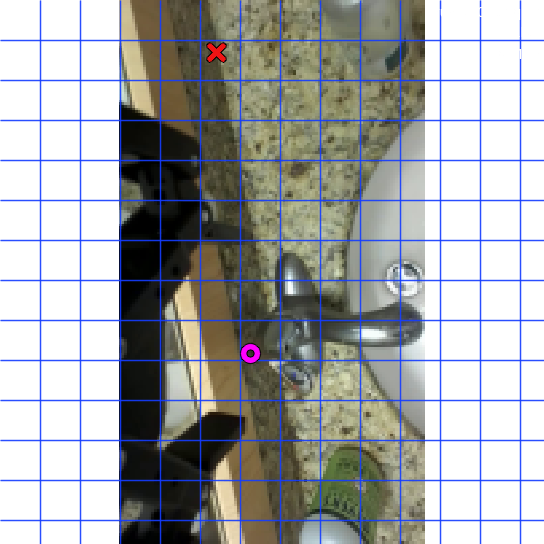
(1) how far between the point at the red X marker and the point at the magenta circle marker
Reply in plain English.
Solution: Going straight from the point at the red X marker to the point at the magenta circle marker covers 37.6 centimeters.
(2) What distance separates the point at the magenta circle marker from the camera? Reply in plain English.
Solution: From the viewpoint of this photo, the point at the magenta circle marker is 37.0 centimeters away.
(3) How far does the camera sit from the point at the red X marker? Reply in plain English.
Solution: The point at the red X marker has a depth from the camera of 39.3 centimeters.
